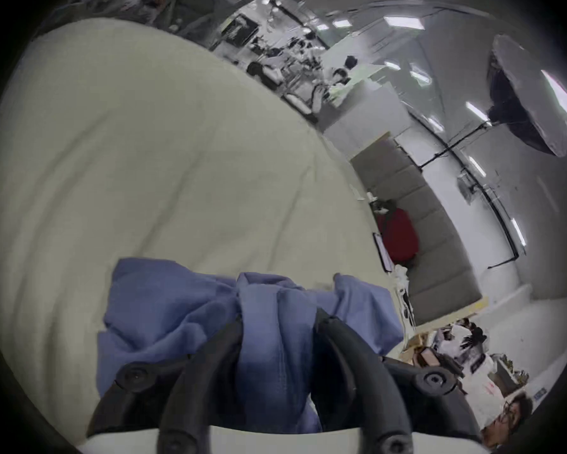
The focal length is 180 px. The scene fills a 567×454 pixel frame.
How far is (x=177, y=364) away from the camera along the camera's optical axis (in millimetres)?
52

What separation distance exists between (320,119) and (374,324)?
367.4cm

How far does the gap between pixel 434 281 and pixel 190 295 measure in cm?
91.3

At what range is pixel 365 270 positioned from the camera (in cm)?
42.2

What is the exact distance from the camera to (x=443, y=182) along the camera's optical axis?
13.411 feet

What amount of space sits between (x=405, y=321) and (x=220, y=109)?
80.9 centimetres

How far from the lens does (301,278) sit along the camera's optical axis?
230mm

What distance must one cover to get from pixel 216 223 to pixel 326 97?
3.29 m

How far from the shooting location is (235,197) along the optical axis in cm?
21.6

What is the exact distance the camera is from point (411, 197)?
2.578 feet

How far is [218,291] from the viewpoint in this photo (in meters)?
0.12

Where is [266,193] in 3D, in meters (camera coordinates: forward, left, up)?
(0.268, 0.026, 0.051)

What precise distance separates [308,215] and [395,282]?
0.52 meters

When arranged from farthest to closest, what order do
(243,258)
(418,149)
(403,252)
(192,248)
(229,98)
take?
1. (418,149)
2. (403,252)
3. (229,98)
4. (243,258)
5. (192,248)

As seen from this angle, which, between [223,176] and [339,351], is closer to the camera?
[339,351]

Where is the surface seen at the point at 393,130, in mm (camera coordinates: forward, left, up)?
(2636, -2014, 1804)

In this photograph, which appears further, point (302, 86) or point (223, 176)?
point (302, 86)

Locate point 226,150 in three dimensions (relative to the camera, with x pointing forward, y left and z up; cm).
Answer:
(24.9, 8.6, 11.5)

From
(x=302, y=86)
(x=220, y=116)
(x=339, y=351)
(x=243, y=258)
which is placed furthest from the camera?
(x=302, y=86)

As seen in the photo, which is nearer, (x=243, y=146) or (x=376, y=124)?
(x=243, y=146)

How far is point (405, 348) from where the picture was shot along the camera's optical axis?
0.39m

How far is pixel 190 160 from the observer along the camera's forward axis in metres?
0.19

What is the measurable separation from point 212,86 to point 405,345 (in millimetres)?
916
